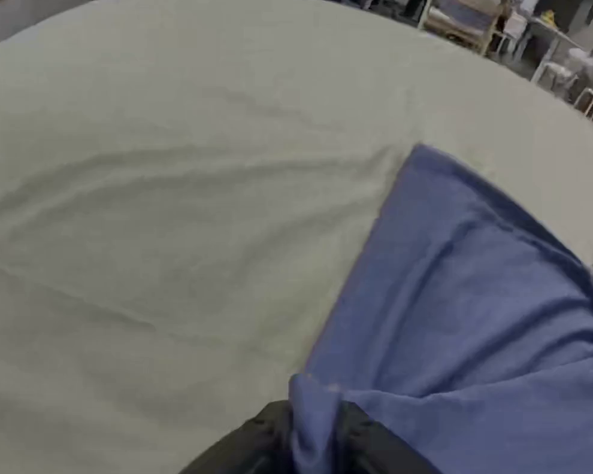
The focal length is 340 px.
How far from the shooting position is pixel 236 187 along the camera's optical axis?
0.985 ft

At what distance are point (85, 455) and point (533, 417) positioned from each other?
26.9 centimetres

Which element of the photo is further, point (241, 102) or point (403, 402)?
point (241, 102)

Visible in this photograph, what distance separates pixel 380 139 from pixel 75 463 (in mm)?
428

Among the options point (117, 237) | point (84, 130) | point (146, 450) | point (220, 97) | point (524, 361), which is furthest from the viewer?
point (220, 97)

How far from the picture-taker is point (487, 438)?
147 millimetres

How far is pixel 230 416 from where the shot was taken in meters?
0.177

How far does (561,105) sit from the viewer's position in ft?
2.967

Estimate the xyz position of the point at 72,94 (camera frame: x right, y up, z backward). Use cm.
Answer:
(-30.0, 19.5, -37.2)

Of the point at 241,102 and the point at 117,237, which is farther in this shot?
the point at 241,102

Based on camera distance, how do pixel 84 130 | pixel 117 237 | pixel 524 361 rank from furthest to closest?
1. pixel 84 130
2. pixel 117 237
3. pixel 524 361

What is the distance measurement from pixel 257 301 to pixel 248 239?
0.054 m

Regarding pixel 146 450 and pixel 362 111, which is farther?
pixel 362 111

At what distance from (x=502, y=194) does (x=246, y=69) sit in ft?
1.289

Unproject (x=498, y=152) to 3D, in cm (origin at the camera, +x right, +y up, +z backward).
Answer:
(31.4, 13.8, -46.4)

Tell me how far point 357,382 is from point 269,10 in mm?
913

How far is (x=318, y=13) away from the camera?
0.843 metres

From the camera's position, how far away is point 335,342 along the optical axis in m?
0.208

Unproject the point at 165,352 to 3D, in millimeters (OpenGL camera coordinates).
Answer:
(-82, -71, -195)

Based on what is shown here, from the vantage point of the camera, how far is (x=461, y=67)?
764 mm

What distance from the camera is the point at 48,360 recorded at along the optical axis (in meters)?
0.171

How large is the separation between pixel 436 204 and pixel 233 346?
0.754 feet

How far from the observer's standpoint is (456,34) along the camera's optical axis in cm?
213.4
